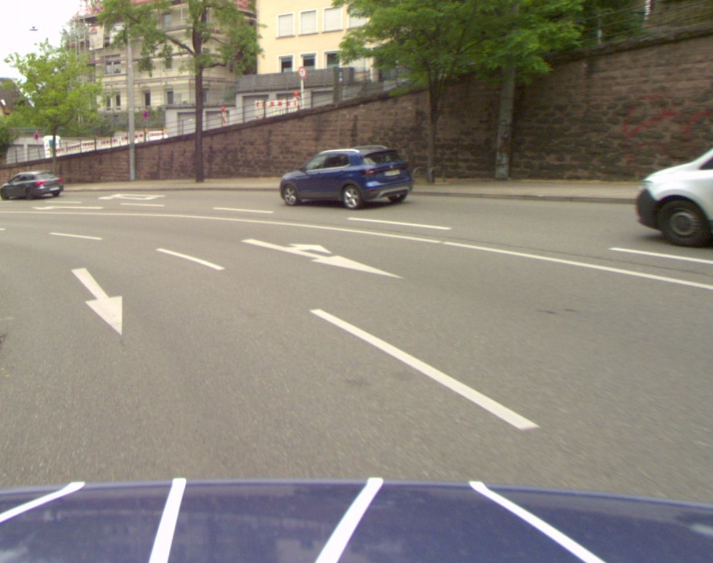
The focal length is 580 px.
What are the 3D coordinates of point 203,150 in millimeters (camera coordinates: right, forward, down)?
(-7406, 27027, -6250)

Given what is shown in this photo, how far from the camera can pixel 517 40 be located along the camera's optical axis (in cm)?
1635

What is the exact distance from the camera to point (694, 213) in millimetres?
8808

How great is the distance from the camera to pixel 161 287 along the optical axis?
837cm

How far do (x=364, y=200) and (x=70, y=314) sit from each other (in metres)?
9.24

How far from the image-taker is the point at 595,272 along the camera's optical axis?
8400 mm

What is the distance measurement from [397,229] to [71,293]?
6.74 metres

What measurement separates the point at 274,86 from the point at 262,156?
11704 millimetres

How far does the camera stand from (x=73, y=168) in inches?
1372

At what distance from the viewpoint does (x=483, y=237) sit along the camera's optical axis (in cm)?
1116

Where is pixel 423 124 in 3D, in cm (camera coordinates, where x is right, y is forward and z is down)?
(226, 2261, -584)

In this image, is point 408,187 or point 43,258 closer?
point 43,258

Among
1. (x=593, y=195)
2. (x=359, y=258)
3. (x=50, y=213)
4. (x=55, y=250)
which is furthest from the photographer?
(x=50, y=213)

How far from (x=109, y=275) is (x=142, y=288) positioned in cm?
159

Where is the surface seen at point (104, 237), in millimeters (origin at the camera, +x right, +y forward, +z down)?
(-6669, 14371, -1031)

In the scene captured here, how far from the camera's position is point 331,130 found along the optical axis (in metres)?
25.6

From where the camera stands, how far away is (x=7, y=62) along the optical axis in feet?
96.5

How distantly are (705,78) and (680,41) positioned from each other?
3.70 ft

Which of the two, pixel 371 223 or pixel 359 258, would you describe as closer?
pixel 359 258

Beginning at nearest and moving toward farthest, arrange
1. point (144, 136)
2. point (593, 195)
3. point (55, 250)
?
point (55, 250) < point (593, 195) < point (144, 136)

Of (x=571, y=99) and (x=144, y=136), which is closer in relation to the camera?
(x=571, y=99)

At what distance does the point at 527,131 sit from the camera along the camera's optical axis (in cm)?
1980

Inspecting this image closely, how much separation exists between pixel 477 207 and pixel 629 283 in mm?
7517
